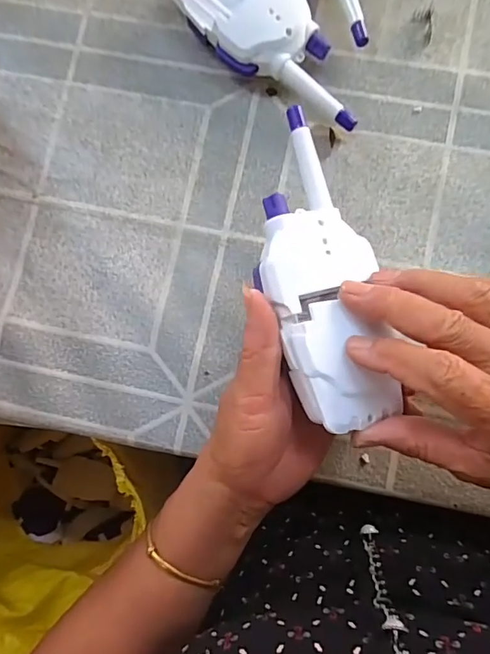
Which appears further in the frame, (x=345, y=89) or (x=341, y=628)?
(x=345, y=89)

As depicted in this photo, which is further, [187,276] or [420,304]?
[187,276]

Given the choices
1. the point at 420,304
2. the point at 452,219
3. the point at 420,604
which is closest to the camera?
the point at 420,304

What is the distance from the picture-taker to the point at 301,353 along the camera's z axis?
0.227 metres

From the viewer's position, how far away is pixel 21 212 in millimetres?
326

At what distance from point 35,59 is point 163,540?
0.340 meters

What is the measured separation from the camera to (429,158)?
1.036 ft

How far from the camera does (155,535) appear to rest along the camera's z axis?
0.274 m

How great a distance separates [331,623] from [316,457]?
3.26 inches

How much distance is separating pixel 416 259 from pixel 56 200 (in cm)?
24.9

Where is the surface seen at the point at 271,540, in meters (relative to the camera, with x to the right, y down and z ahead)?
(0.018, 0.148, 0.314)

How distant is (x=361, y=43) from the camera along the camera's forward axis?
0.318 m

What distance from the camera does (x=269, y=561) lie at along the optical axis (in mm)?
300

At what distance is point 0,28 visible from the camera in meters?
0.341

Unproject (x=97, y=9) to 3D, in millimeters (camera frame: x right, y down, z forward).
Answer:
(-105, -225, 340)

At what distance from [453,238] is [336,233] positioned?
11.3cm

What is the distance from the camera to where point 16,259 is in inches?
12.73

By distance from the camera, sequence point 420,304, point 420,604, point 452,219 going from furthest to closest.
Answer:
point 452,219
point 420,604
point 420,304

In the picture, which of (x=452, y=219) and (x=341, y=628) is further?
(x=452, y=219)

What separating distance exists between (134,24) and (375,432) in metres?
0.321

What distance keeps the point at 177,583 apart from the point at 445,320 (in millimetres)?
218

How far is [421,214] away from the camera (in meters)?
0.313

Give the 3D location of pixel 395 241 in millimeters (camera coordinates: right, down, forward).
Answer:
(101, -57, 311)
